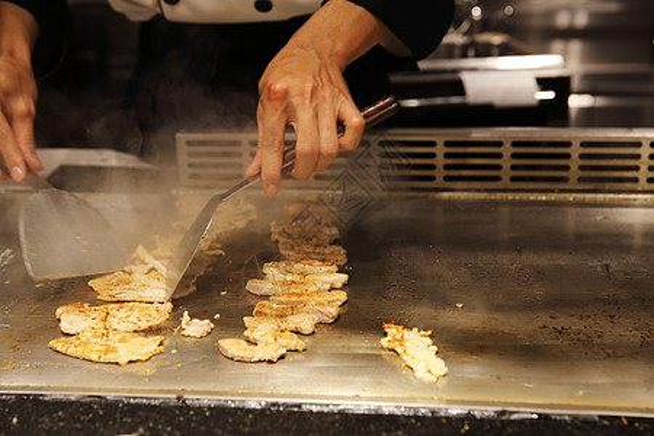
**Find out if the sliced meat near <108, 346> is farther than 30 cm from the camera
[1] No
[2] Yes**
2

**At what distance from the camera does the metal spatula near <215, 201> appear?
[1] 22.5 cm
[2] 85.6 cm
[3] 43.9 cm**
2

**Between the point at <87, 183> and the spatula blade near <67, 237>, what's closest to the camera?
[1] the point at <87, 183>
[2] the spatula blade near <67, 237>**
2

